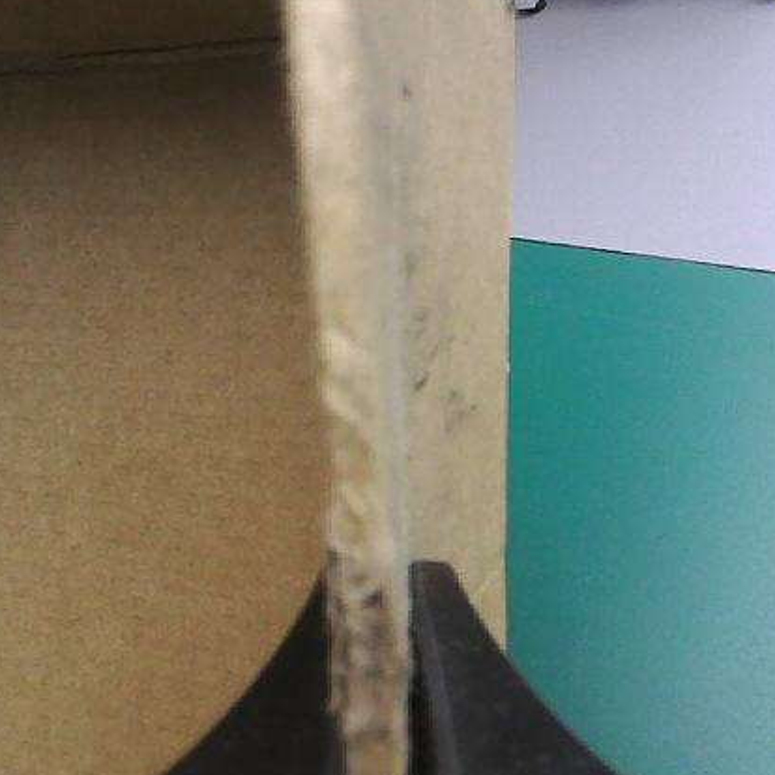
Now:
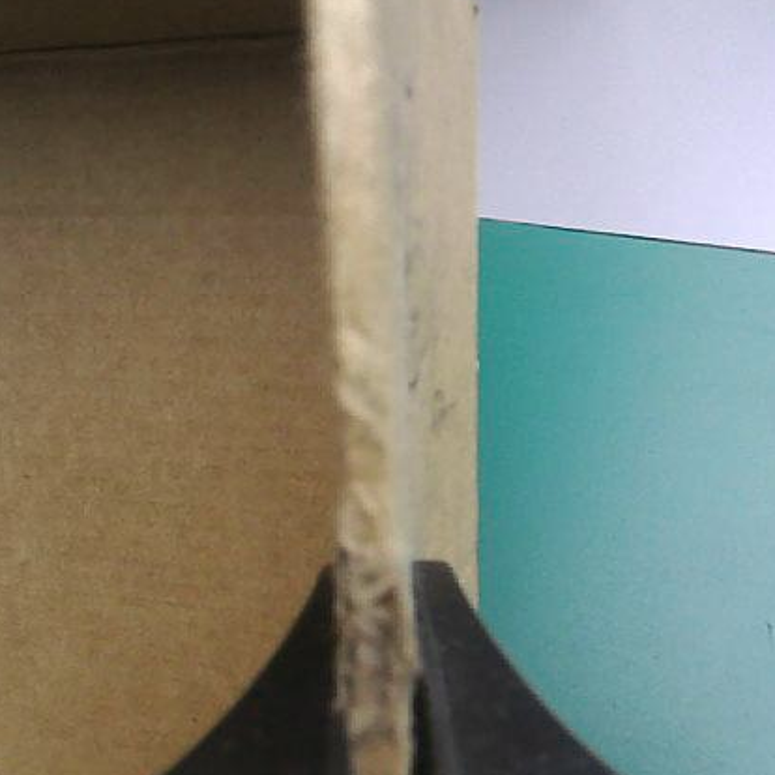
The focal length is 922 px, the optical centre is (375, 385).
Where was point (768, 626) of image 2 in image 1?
out of view
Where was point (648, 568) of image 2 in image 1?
out of view
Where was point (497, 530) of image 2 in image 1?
[674, 564]
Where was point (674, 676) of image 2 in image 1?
out of view
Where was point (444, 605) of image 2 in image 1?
on the gripper
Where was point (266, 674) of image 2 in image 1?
on the gripper
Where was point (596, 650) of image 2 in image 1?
out of view
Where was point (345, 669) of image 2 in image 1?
on the gripper
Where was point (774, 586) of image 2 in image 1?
out of view
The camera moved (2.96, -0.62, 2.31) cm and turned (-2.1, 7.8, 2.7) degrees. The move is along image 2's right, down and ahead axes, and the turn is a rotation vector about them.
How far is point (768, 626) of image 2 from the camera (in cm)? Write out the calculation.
In image 1: out of view, so can't triangulate
Depth by eye ≈ 43.2 cm
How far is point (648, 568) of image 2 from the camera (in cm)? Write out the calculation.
In image 1: out of view, so can't triangulate
Depth by eye ≈ 46.1 cm
